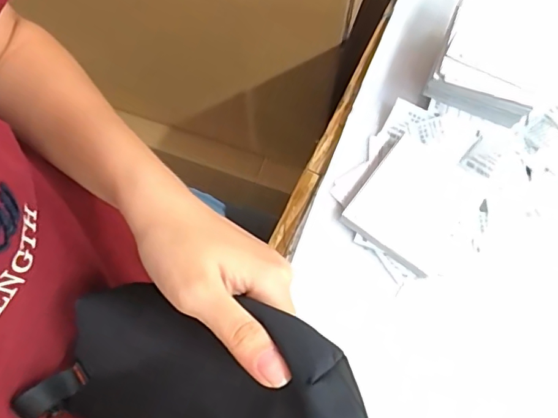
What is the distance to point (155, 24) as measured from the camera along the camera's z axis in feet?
1.987

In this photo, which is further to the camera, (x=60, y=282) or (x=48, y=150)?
(x=48, y=150)

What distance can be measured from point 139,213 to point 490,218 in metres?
0.315

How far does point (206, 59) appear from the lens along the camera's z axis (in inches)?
24.59

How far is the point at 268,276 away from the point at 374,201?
0.205 m

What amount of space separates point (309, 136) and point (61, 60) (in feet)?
1.386

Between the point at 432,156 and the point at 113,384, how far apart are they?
32.6 centimetres

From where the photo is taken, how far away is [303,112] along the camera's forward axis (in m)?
0.696

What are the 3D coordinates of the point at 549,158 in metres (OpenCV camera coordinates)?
(0.248, -0.046, 0.443)

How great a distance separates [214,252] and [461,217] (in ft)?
0.893

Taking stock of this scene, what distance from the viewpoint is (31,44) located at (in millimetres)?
351

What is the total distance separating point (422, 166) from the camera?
445 mm

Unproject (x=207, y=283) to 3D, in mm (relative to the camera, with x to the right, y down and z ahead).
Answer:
(-34, 36, 235)

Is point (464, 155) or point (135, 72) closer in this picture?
point (464, 155)

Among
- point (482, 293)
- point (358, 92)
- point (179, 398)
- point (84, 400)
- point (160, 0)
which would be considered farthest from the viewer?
point (160, 0)

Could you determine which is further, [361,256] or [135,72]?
[135,72]

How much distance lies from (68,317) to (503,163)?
37.0cm

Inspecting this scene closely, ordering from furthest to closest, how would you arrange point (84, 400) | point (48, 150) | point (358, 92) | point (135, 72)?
point (135, 72) → point (358, 92) → point (48, 150) → point (84, 400)

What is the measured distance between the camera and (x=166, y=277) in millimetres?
243

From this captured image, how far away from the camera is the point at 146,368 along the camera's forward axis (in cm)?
26.4

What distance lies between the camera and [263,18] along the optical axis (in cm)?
55.7

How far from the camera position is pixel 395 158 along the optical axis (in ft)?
1.464

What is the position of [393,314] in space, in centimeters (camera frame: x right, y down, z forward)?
(9.9, 9.1, 41.6)
